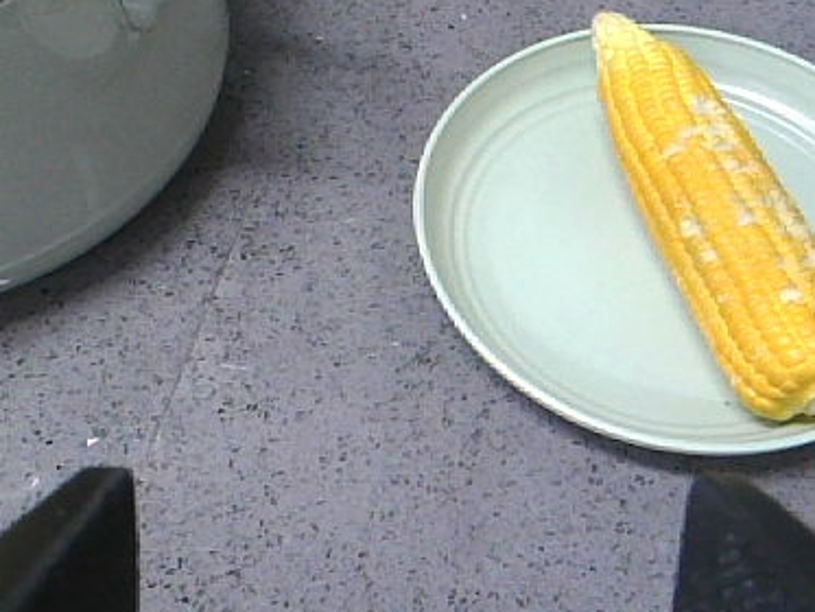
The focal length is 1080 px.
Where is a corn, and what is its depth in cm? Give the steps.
Location: (785, 324)
Endpoints: (657, 244), (777, 177)
Size in pixels = √((777 − 657)² + (244 − 177)²) = 137 px
Actual size ≈ 4.6 cm
Depth = focal length × actual size / size in pixels = 1080 × 4.6 / 137 = 36.3 cm
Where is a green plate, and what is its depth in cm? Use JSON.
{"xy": [542, 263], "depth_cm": 40.6}
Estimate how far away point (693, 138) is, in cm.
38.2
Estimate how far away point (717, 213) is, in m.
0.36
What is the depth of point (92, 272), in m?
0.41
